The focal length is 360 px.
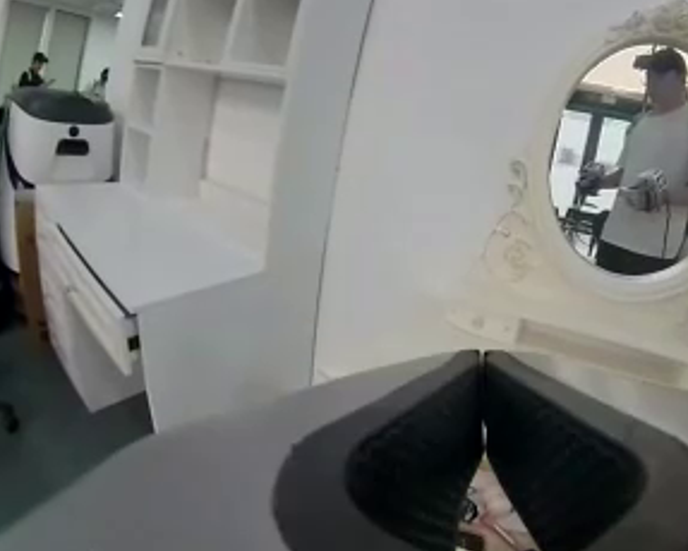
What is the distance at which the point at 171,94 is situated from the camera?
4.230ft

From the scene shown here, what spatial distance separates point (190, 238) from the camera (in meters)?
1.170

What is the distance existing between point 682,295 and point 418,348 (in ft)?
2.020

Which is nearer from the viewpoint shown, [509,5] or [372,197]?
[509,5]

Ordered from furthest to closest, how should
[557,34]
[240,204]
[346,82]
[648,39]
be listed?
[240,204] > [346,82] > [557,34] > [648,39]

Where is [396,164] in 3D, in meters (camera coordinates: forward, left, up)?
(0.990, -0.137, 0.309)

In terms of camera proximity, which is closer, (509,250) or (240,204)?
(509,250)

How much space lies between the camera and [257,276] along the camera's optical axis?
3.410 feet

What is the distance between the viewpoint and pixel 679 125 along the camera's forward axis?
52.0 centimetres

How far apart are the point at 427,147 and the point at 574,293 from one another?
54.1 cm

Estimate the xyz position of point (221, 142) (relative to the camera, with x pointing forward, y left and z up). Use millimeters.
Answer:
(1462, 515, 506)

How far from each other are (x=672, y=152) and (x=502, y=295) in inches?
21.36

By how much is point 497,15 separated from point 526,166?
412mm

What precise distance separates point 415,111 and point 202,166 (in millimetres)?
1000

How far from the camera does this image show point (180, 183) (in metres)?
1.492

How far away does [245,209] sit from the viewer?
141.5 cm

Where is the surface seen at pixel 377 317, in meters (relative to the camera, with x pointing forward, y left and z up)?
(1.167, -0.100, -0.131)

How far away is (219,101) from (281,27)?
49.2cm

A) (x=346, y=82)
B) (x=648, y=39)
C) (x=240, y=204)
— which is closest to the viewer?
(x=648, y=39)

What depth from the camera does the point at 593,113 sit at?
630mm

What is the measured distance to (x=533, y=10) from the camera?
0.633 metres

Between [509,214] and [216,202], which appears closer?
[509,214]

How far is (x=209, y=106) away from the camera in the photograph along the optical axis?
1.436m
